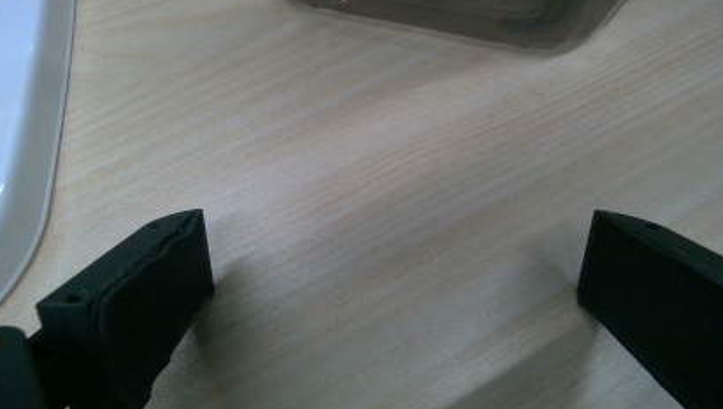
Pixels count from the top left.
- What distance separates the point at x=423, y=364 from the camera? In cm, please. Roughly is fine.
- 9 centimetres
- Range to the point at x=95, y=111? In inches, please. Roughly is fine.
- 5 inches
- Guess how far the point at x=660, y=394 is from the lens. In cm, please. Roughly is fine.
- 9 centimetres
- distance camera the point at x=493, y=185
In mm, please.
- 115 millimetres
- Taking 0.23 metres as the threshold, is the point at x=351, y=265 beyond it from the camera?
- no
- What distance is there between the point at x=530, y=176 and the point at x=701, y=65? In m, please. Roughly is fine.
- 0.08 metres
